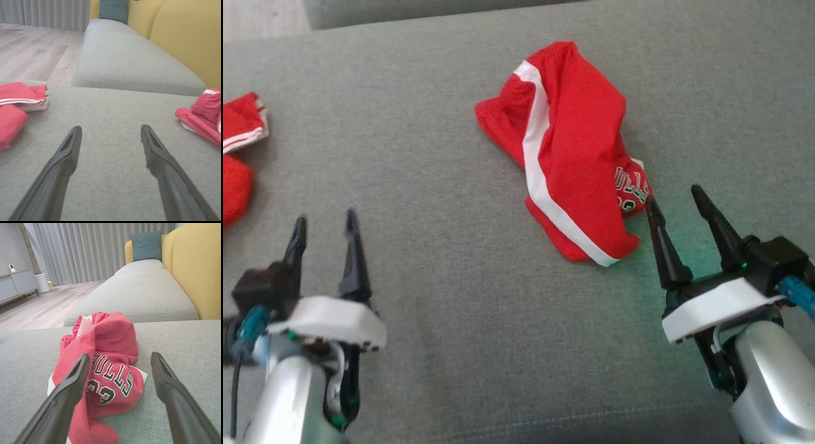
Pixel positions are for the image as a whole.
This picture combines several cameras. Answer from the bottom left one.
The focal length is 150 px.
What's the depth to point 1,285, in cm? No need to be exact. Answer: About 235 centimetres.
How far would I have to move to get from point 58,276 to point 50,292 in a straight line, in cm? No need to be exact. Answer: About 88 centimetres.
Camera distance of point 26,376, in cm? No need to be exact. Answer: About 26 centimetres.
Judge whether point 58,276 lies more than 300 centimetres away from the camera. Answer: Yes.
